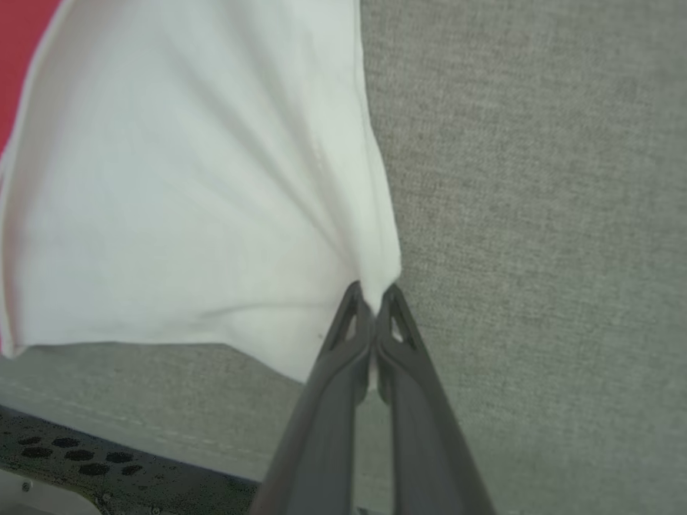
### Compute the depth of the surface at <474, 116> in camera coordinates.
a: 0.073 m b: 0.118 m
b

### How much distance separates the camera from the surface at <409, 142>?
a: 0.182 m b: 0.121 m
b

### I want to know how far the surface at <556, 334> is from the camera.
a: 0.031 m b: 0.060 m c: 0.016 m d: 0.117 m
d

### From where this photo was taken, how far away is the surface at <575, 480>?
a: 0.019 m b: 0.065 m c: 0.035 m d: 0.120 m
d

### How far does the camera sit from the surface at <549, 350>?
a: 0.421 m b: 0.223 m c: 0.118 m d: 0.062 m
c

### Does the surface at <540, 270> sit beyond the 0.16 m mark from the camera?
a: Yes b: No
b

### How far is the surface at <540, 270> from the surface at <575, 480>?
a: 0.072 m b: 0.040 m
a

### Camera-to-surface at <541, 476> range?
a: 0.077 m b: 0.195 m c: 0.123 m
c

